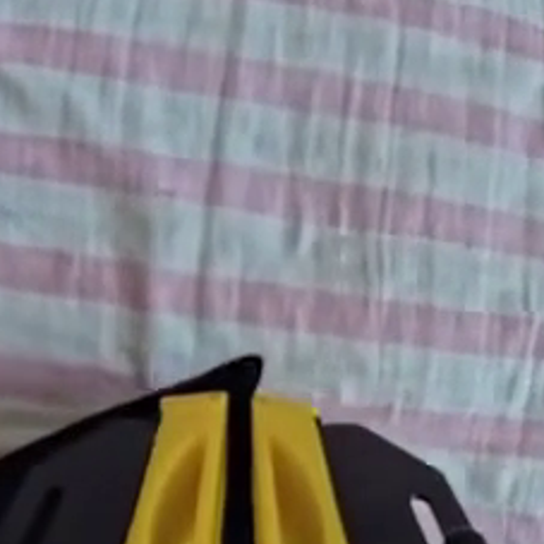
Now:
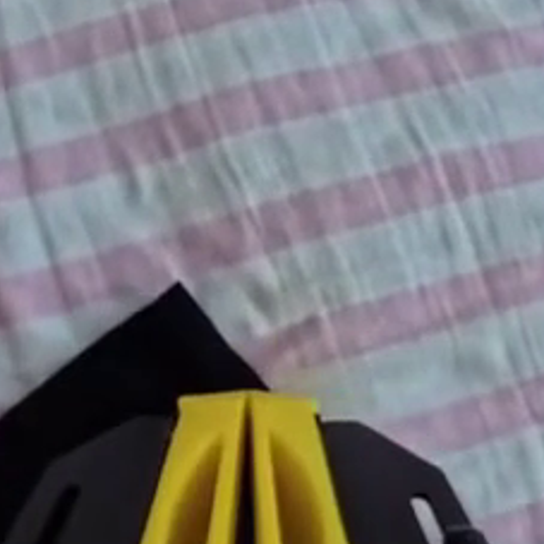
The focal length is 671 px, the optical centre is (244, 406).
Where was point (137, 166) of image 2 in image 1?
[305, 221]
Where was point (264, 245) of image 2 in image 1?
[380, 334]
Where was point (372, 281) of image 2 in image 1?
[445, 397]
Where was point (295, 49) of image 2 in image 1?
[473, 182]
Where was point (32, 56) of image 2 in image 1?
[256, 77]
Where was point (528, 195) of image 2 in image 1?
out of view
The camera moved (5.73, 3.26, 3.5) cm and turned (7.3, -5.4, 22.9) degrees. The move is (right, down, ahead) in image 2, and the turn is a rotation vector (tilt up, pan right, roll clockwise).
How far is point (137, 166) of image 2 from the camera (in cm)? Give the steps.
Same point in image 1: (305, 221)
Lens distortion: too large to triangulate
Estimated depth ≈ 20.6 cm
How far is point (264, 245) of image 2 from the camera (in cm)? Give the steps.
Same point in image 1: (380, 334)
Lens distortion: small
Corrected for the turn = (380, 334) rotated by (-7.3, 5.4, -22.9) degrees = (421, 357)
Shift in x = 421 - 264 = 157 px
Pixels from centre = 421 - 244 = 177 px
Depth = (focal length × move right - pixels from centre × move ahead) / shift = (671 × 5.73 - 177 × 3.5) / 157 = (3844.83 - 619.5) / 157 = 3225.33 / 157 = 20.5 cm
